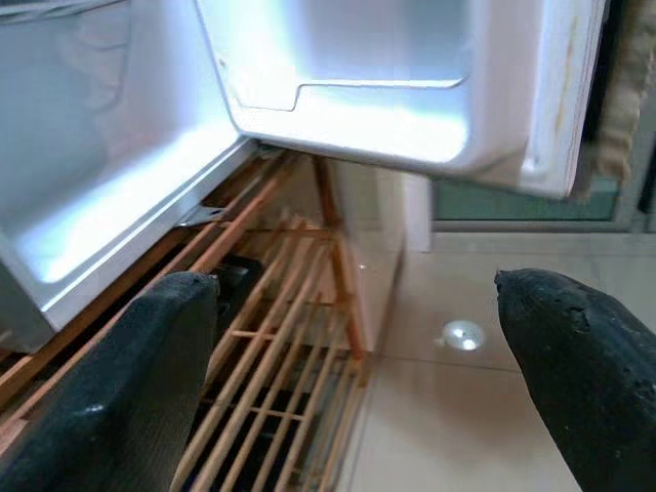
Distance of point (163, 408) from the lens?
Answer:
Roughly 7.0 centimetres.
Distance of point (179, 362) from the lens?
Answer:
Roughly 7.6 centimetres.
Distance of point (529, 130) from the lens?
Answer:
Roughly 28.9 centimetres.
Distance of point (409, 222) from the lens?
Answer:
Roughly 120.4 centimetres.
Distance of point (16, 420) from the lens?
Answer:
Roughly 27.5 centimetres.
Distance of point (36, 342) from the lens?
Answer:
Roughly 29.1 centimetres.
